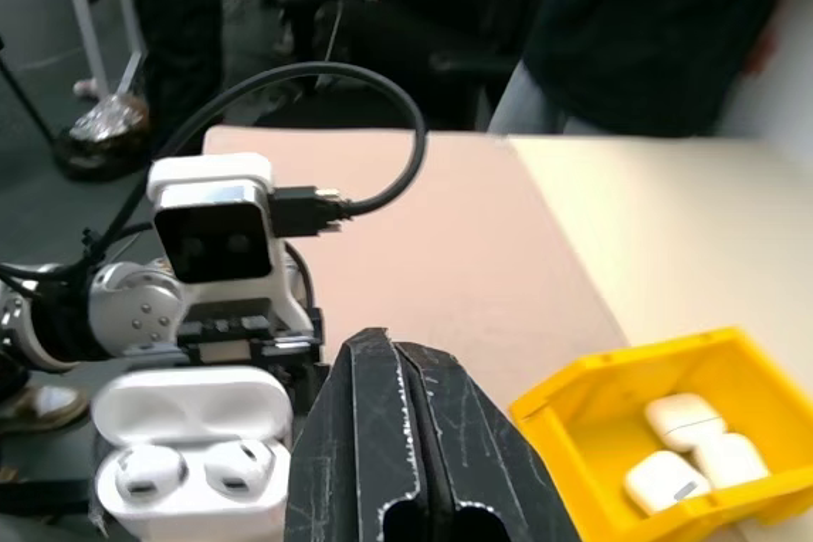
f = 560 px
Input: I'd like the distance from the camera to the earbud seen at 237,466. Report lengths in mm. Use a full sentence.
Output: The depth of the earbud seen at 237,466 is 152 millimeters.
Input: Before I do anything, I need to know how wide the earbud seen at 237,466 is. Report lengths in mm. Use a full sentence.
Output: The real width of the earbud seen at 237,466 is roughly 19 millimeters.
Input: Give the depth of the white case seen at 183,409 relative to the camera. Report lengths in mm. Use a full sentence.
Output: The white case seen at 183,409 lies at roughly 171 millimeters from the camera.
